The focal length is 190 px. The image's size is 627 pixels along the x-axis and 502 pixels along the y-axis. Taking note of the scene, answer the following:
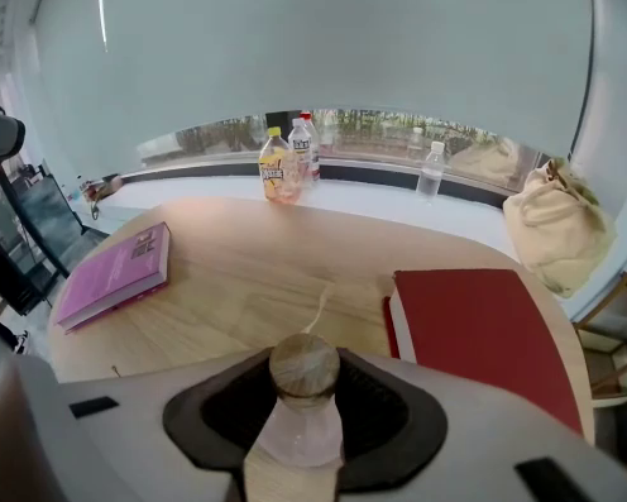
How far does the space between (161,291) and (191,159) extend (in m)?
0.968

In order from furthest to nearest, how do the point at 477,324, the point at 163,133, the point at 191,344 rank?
the point at 163,133 > the point at 191,344 > the point at 477,324

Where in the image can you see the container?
[301,422]

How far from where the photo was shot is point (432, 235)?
0.302 metres

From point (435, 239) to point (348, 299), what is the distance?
0.645 ft

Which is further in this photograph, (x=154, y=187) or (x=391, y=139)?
(x=154, y=187)

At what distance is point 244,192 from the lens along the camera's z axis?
0.606 meters

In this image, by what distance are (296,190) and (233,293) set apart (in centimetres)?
36.6

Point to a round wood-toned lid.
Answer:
[305,367]

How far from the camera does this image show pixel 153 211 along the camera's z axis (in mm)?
445

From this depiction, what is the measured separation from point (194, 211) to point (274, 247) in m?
0.275

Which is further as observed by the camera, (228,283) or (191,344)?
(228,283)

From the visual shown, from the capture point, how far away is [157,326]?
0.193m

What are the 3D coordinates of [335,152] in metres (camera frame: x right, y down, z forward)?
(0.091, -0.401, 0.728)

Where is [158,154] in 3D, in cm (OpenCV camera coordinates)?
(-93.6, -59.1, 89.5)

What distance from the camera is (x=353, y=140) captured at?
2.302 feet

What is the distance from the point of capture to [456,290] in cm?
16.3

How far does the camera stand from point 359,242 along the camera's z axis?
0.977 feet

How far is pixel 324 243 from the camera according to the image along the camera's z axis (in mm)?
299
